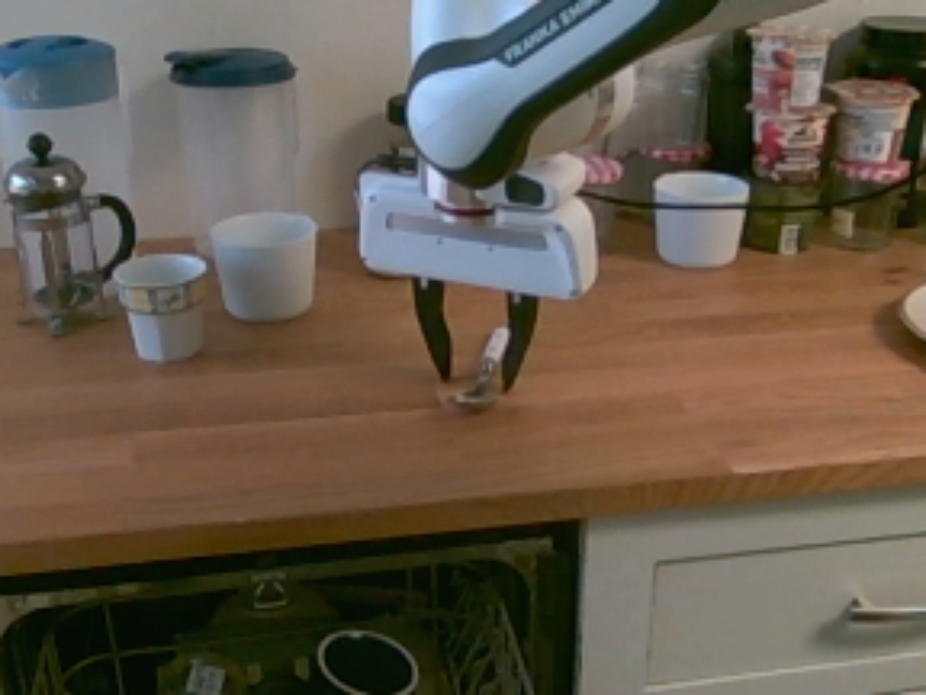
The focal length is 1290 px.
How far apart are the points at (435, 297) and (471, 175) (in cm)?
23.9
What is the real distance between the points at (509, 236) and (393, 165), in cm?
11.5
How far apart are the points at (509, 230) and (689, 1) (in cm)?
31.3
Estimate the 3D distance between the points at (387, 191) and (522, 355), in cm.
17.4
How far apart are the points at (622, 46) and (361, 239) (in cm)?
37.3
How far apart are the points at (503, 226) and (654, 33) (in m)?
0.289
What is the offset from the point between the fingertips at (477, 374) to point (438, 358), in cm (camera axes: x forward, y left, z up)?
0.1, 3.3, 1.4
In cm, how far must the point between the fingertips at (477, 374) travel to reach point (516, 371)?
4.7
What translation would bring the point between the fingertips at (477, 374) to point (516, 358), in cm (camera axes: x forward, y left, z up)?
-4.0, -3.2, 1.3
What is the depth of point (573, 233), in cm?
98.4
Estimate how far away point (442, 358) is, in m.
1.113
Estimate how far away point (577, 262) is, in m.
0.991
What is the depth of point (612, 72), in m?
0.774
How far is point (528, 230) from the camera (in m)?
1.002
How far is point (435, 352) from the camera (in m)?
1.101
